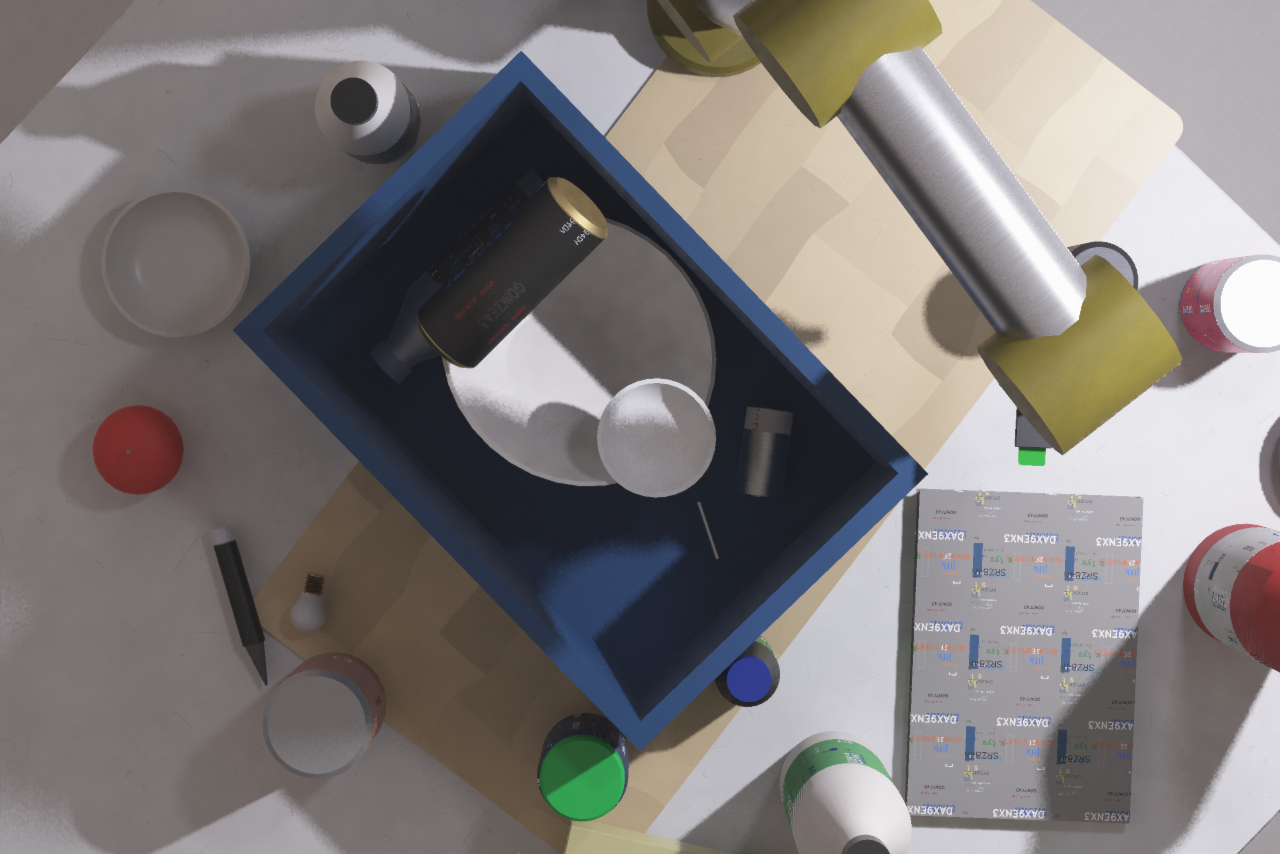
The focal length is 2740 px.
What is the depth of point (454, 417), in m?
1.94
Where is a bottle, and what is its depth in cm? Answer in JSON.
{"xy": [750, 676], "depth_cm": 184.8}
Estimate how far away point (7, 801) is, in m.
1.96
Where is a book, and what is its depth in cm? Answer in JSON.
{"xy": [1023, 655], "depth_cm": 193.7}
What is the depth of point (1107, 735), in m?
1.94
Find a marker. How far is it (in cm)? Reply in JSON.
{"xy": [240, 596], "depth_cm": 193.6}
